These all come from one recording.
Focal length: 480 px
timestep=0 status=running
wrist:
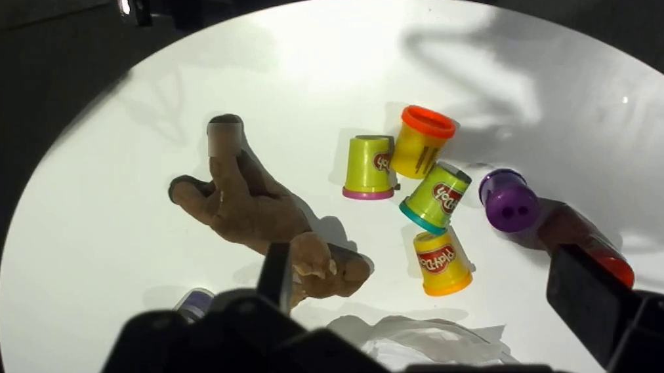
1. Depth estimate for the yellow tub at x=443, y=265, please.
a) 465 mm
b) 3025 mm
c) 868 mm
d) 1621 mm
a
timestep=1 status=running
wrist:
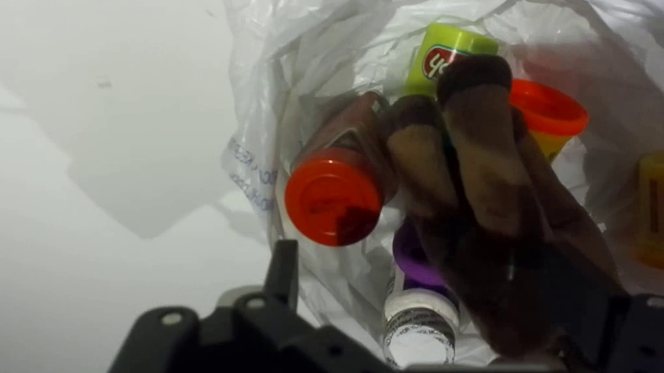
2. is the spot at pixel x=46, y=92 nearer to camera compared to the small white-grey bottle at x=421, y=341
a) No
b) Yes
a
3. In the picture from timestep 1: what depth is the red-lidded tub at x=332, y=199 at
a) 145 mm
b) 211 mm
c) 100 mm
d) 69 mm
b
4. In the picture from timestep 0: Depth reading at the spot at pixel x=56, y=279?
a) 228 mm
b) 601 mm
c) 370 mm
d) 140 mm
b
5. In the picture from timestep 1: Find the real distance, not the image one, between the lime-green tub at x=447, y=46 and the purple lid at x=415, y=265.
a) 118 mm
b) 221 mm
a
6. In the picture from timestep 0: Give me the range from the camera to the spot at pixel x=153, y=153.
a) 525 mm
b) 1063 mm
a
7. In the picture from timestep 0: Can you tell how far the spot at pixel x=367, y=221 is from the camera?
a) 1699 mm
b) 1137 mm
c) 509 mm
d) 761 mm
c
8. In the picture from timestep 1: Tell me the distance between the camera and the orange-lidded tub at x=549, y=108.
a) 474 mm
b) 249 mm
b
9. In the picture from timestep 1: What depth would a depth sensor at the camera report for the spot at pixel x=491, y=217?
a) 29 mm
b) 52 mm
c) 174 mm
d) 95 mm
c
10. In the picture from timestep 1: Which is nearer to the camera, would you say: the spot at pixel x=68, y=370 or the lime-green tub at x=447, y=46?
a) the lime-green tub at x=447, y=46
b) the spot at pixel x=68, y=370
a
